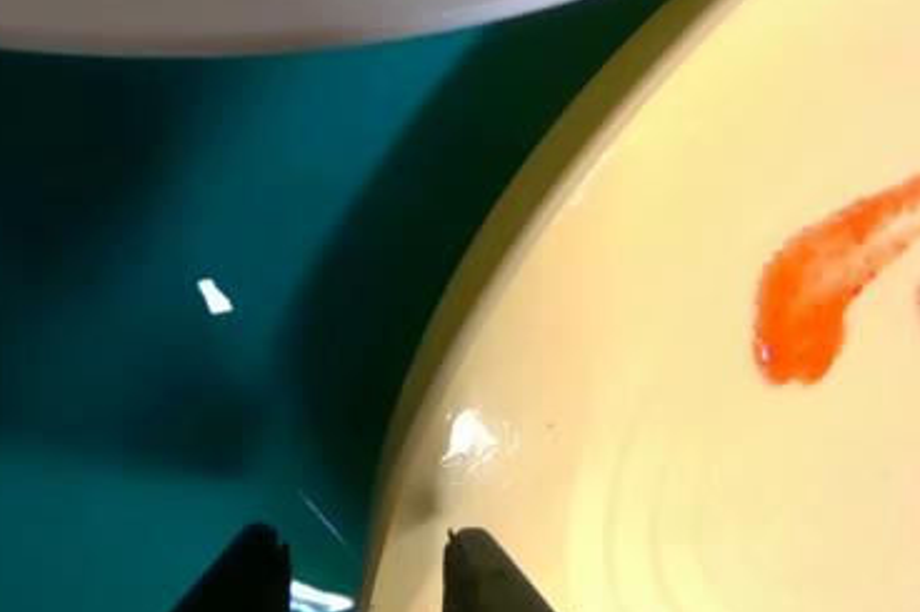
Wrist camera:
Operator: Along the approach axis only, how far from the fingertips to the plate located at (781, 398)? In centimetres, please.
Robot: 3.2 cm.
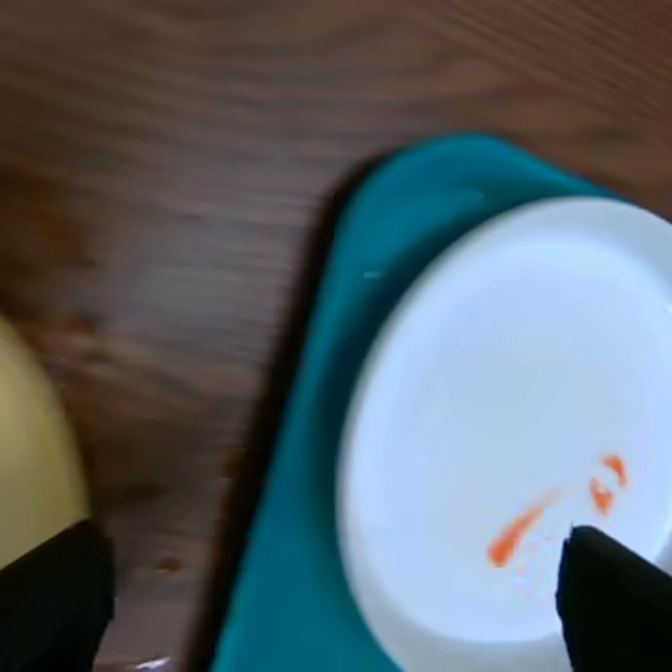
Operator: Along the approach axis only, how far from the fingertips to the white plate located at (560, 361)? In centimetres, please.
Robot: 13.2 cm.
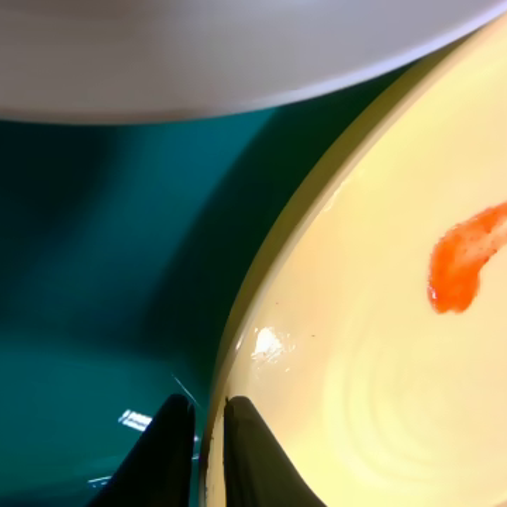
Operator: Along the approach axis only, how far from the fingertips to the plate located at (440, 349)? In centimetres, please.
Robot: 3.2 cm.
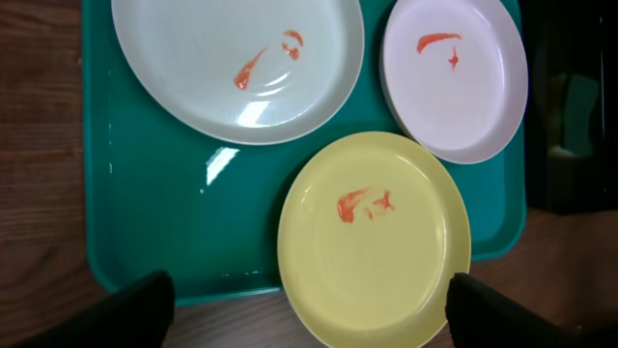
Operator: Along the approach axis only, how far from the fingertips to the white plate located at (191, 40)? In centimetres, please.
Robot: 18.1 cm.
